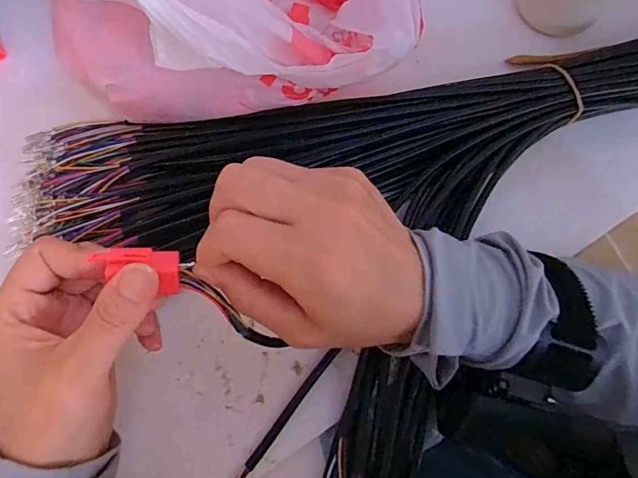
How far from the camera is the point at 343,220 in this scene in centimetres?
17.7

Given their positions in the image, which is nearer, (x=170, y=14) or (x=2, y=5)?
(x=170, y=14)

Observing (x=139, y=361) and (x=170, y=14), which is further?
(x=139, y=361)

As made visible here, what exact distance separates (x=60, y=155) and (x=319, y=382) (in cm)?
21.7

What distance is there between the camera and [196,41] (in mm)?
232

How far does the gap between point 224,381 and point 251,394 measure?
0.017 m

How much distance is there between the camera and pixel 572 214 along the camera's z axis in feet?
1.080

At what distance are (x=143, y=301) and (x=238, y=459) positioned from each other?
12.4cm

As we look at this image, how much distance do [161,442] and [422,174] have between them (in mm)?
225

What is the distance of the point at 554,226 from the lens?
0.323 metres

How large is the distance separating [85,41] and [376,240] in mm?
224

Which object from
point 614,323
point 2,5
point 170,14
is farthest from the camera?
point 2,5

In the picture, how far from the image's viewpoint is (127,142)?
27.9cm

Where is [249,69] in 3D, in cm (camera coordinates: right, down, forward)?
(-4.2, -10.2, 25.4)

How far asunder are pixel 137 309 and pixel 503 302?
167 mm

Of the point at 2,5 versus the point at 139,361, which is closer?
the point at 139,361

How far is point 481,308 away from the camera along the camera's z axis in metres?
0.220

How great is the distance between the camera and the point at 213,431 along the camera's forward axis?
0.257 meters

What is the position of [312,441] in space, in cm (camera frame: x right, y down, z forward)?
(-0.5, 11.6, 27.3)

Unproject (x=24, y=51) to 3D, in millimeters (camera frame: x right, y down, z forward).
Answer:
(-224, -142, 302)

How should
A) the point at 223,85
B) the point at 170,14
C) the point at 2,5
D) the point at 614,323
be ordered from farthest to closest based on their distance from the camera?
the point at 2,5 → the point at 223,85 → the point at 614,323 → the point at 170,14

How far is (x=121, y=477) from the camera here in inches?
9.54

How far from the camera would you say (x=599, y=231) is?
0.328 meters
